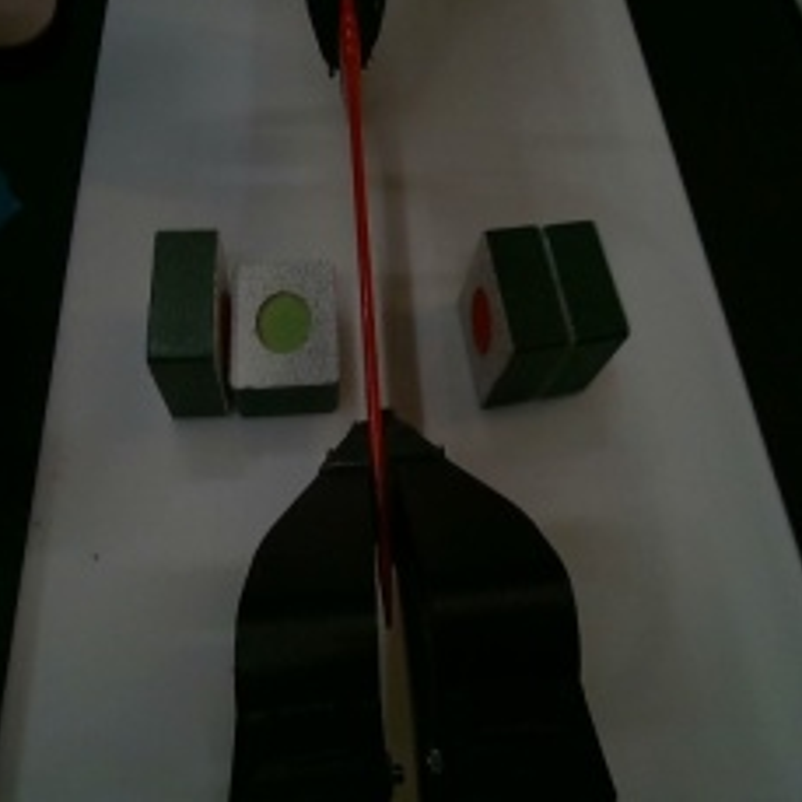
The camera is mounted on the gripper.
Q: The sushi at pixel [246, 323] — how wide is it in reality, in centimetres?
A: 3.1 cm
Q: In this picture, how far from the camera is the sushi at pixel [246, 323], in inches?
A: 6.4 in
